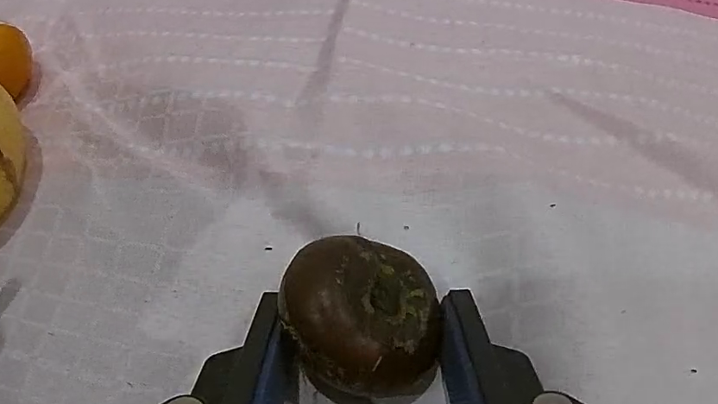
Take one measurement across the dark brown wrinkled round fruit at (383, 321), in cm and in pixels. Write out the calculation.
Actual size ≈ 3.2 cm
Edges: (281, 321), (443, 321)
Size in the image = 443 − 281 = 162 px
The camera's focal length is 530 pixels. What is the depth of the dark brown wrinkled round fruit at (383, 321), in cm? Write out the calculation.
Depth = focal length × actual size / size in the image = 530 × 3.2 / 162 = 10.5 cm
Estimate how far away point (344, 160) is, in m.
0.15
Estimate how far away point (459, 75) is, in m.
0.18
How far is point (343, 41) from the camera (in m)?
0.19
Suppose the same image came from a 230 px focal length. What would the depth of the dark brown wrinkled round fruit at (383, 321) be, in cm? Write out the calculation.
Depth = focal length × actual size / size in the image = 230 × 3.2 / 162 = 4.5 cm
